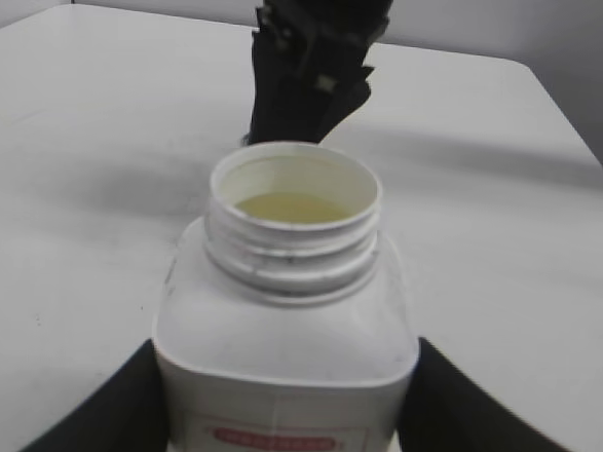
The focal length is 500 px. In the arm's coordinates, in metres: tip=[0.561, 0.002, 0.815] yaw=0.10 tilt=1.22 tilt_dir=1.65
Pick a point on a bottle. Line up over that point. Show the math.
Bottle: pixel (285, 339)
Spot straight below the gripper: (285, 379)
Offset right in the image ≈ -0.003 m
Offset up in the image ≈ -0.009 m, after correcting for the viewing angle (in raw pixels, the point is above the landing spot)
Image right, in the arm's axes = (cos(yaw), sin(yaw)) = (cos(0.10), sin(0.10)) = (0.995, 0.100)
Image up, in the arm's axes = (-sin(yaw), cos(yaw)) = (-0.100, 0.995)
Move = offset right · image right + offset up · image up = -0.003 · (0.995, 0.100) + (-0.009) · (-0.100, 0.995) = (-0.002, -0.009) m
Goal = tip + move = (0.561, 0.002) + (-0.002, -0.009) = (0.559, -0.007) m
Distance to move = √((-0.002)² + (-0.009)²) = 0.009 m
Lined up already (within 0.02 m)? 0.009 < 0.02, so yes
